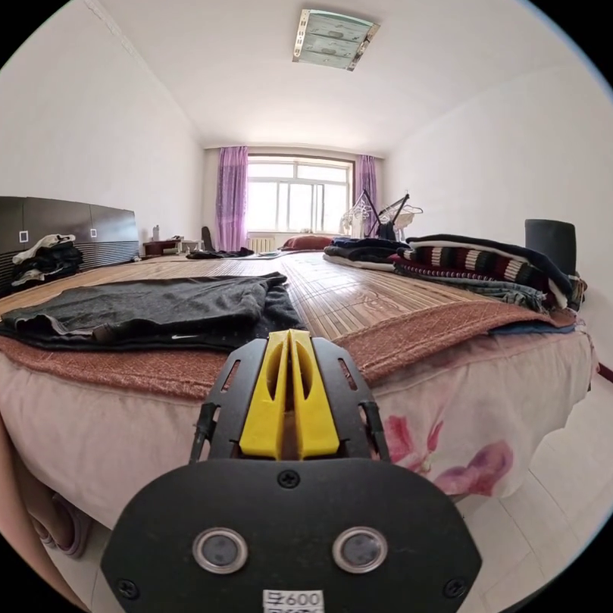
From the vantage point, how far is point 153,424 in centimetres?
11.5

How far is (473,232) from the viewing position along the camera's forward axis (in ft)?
7.181

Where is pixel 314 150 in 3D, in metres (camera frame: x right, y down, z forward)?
(0.228, -3.469, 4.059)

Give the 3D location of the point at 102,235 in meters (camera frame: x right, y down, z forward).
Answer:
(-1.892, -0.684, 1.366)

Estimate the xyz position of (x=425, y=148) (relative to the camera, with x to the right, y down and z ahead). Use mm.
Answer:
(2094, -2678, 2784)

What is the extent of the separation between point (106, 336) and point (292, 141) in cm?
496.6

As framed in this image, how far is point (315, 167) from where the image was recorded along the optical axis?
435.9 centimetres

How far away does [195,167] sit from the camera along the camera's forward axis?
337.1 cm

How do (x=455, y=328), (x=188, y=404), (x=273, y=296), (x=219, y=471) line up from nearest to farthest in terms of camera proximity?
(x=219, y=471) < (x=188, y=404) < (x=455, y=328) < (x=273, y=296)

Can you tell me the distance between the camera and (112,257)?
154.0 cm

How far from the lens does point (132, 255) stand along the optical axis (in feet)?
6.215

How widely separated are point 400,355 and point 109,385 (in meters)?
0.251

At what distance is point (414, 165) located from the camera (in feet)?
10.368

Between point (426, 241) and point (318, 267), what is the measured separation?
1.103ft

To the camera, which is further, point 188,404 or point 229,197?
point 229,197

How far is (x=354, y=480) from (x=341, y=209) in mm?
5246

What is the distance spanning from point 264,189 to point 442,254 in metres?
4.719

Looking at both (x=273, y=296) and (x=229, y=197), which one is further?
(x=229, y=197)

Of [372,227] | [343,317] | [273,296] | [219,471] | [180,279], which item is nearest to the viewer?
[219,471]

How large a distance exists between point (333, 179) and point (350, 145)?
35.64 inches

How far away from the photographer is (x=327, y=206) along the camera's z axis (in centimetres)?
464.2

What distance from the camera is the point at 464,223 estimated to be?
7.665 ft

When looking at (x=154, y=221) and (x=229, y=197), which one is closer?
(x=154, y=221)
